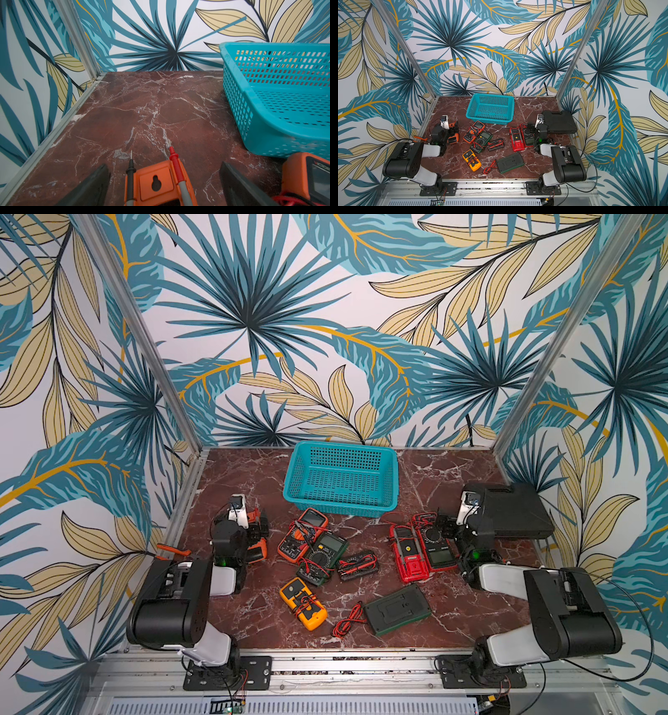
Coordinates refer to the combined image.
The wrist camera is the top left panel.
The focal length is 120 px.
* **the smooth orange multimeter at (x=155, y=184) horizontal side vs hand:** left
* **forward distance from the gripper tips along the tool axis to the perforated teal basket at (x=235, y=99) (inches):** 5.5
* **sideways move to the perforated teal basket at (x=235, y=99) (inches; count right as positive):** +5.4
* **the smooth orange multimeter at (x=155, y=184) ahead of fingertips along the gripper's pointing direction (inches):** 0.9
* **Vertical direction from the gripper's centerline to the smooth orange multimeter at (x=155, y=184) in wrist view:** down
